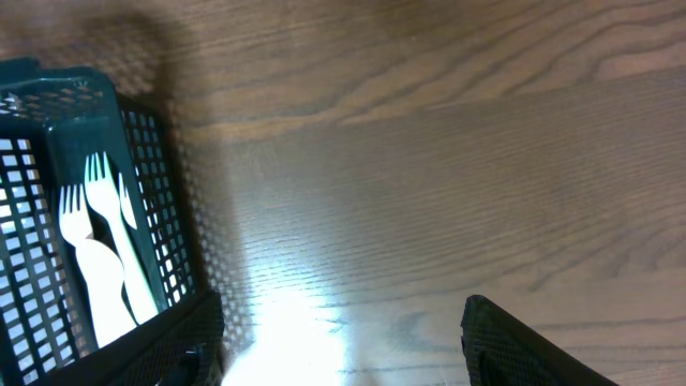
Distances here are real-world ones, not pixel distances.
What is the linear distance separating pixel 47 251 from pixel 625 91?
505 mm

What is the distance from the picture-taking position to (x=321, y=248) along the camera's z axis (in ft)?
1.029

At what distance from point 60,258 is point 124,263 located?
0.052 meters

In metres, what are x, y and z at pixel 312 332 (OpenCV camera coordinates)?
(-0.026, 0.132, 0.324)

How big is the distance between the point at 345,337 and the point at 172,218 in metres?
0.187

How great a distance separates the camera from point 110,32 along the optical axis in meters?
0.289

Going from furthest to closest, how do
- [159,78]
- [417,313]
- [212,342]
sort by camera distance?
1. [417,313]
2. [159,78]
3. [212,342]

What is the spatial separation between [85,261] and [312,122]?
228 millimetres

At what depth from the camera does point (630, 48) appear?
293 mm

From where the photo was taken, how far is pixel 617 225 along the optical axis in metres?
0.312

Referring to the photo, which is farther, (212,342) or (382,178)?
(382,178)

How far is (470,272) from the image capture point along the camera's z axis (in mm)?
317

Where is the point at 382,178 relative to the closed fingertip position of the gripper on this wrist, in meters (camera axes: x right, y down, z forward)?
(0.037, -0.046, 0.211)

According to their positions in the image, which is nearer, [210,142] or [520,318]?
[210,142]

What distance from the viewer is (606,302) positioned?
32.1 cm

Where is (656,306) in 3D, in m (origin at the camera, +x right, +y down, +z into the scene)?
(0.295, 0.107, 0.322)

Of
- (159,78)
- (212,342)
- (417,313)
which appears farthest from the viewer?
(417,313)

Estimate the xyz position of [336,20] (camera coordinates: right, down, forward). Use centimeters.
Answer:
(-0.3, -14.2, 28.9)

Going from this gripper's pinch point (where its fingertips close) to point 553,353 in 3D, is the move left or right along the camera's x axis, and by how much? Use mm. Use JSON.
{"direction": "right", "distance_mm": 39}

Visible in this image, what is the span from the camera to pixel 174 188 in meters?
0.295

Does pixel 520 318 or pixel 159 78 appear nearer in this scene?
pixel 159 78

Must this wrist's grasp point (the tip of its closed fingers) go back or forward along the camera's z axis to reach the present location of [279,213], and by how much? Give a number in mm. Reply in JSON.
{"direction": "forward", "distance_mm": 215}

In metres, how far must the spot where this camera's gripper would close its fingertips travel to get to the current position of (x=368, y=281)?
0.230

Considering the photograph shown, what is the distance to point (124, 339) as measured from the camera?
2.49 inches

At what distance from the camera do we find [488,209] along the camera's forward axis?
1.016ft

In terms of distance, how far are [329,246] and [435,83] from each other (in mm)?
169

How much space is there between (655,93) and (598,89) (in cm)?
4.9
